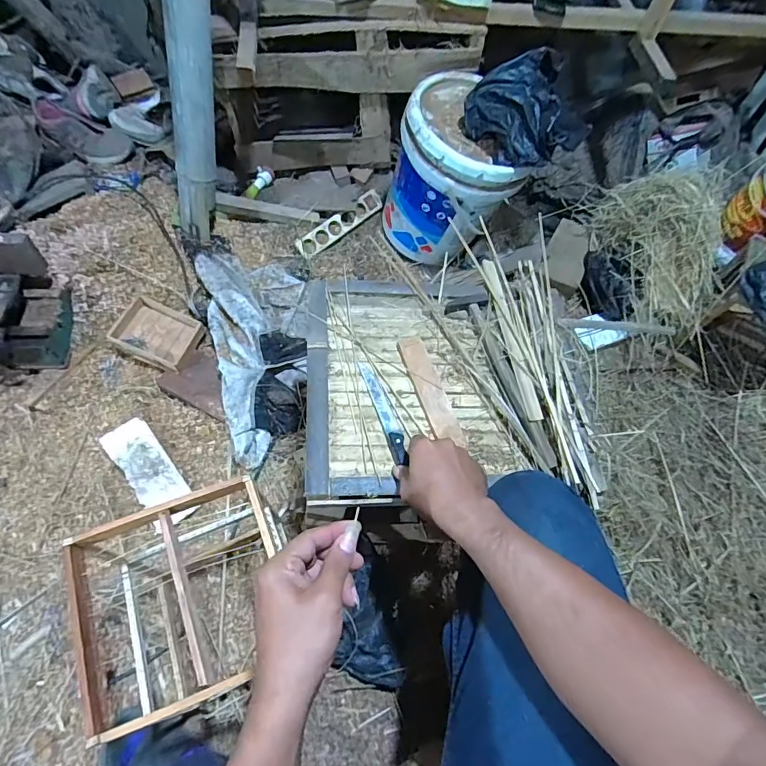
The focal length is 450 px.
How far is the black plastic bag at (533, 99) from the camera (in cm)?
90.8
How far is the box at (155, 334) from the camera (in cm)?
97.4
